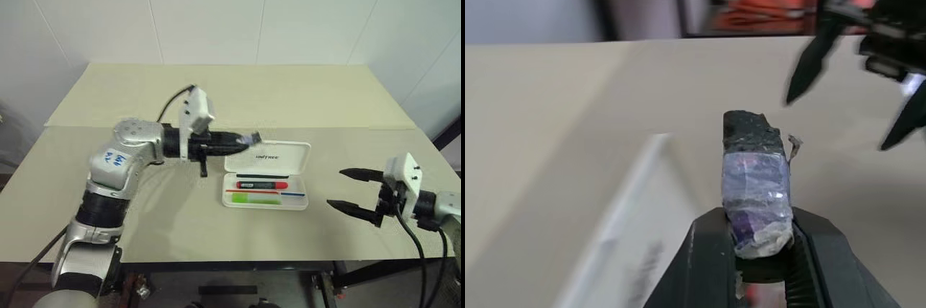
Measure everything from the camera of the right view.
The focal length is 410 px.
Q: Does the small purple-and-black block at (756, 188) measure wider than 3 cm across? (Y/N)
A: N.
